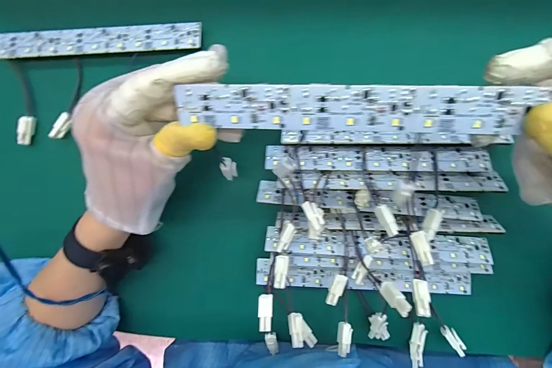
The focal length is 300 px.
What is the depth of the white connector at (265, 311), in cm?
23.0
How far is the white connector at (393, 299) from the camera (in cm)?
20.6
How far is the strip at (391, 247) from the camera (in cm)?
25.8
